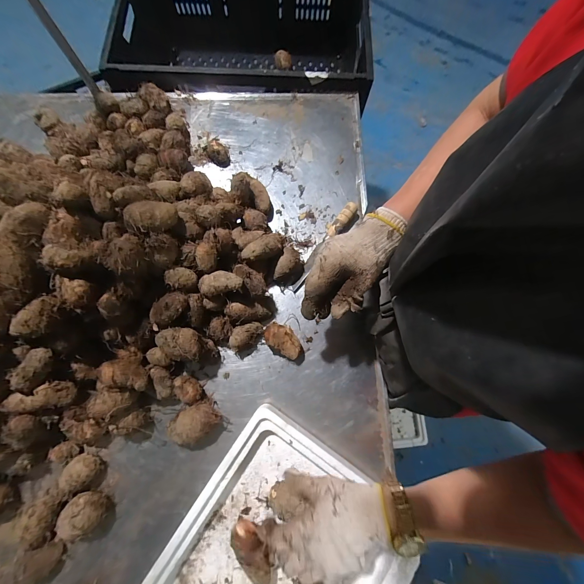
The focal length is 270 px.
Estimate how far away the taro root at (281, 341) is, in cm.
47.4
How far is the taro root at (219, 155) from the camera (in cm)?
56.5
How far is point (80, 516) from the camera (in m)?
0.380
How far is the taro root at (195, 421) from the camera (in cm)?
43.6
